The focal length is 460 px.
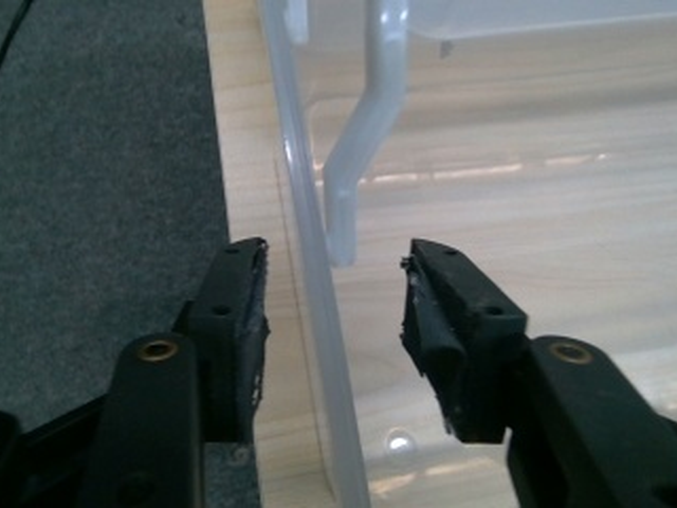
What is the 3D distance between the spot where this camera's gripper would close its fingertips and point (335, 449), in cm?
8.7

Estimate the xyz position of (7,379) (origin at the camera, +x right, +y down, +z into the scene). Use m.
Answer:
(-0.550, 0.210, 0.713)

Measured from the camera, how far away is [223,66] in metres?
0.206

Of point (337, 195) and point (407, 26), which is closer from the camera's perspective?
point (337, 195)

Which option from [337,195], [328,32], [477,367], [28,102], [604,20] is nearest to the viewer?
[477,367]

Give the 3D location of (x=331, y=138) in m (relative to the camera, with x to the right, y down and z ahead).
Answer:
(-0.004, -0.051, 0.203)

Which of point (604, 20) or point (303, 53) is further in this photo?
point (604, 20)

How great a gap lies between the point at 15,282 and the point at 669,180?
35.12 inches

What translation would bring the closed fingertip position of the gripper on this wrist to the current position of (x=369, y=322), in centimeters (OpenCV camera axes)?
(1.2, 2.0, 7.1)

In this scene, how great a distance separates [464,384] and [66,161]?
3.052 feet

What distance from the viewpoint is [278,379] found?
0.175 metres

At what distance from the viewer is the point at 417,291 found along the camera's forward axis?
0.329 ft

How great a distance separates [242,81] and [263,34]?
2.7 cm

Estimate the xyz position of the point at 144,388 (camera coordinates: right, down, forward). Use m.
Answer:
(-0.027, 0.019, 0.062)

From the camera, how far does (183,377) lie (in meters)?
0.065

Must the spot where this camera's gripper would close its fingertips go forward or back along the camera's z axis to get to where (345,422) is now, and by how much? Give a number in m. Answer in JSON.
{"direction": "forward", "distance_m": 0.061}

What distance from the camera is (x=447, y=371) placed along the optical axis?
0.272ft

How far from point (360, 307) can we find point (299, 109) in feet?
0.297

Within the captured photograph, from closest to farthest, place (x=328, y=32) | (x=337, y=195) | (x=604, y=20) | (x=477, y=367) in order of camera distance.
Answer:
(x=477, y=367) → (x=337, y=195) → (x=328, y=32) → (x=604, y=20)

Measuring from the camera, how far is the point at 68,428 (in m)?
0.064

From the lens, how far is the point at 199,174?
84.8 centimetres

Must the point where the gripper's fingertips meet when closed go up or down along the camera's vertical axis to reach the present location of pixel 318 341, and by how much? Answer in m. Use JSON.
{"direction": "down", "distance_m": 0.027}

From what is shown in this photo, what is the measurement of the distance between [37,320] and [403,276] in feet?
2.558

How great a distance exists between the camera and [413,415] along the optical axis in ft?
0.587

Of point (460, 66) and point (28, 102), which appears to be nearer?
point (460, 66)

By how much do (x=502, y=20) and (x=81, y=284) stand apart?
30.45 inches

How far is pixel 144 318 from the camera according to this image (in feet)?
2.524
